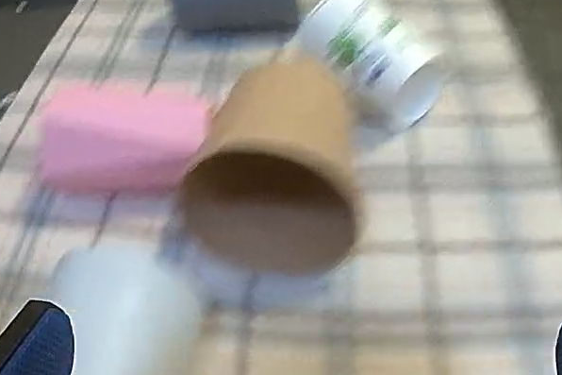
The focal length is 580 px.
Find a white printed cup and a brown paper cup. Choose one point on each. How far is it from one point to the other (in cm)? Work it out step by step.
White printed cup: at (373, 54), depth ≈ 35.1 cm
Brown paper cup: at (272, 167), depth ≈ 34.5 cm
Gap across the image ≈ 9.2 cm
Depth gap = 35.1 - 34.5 = 0.6 cm
Total distance = √(gap across the image² + depth gap²) = √(9.2² + 0.6²) = 9.2 cm
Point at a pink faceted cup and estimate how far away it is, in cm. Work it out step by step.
Position in the image: (121, 139)
Edge pixels: (121, 193), (124, 87)
Apparent span = √((124 - 121)² + (193 - 87)²) = 106 px
Real span ≈ 6.1 cm
Distance from the camera = focal length × real span / apparent span = 580 × 6.1 / 106 = 33.4 cm
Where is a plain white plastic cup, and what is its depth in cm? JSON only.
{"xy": [121, 374], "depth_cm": 19.1}
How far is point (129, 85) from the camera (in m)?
0.420
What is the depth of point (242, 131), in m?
0.255
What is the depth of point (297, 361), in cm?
25.8
